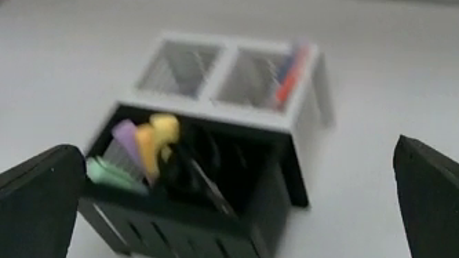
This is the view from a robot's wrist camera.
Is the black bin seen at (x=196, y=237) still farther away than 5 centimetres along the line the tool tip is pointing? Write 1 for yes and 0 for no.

1

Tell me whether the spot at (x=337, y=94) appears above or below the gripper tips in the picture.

Above

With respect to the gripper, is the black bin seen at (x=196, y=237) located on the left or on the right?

Left

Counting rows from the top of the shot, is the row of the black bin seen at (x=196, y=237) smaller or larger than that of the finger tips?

Larger

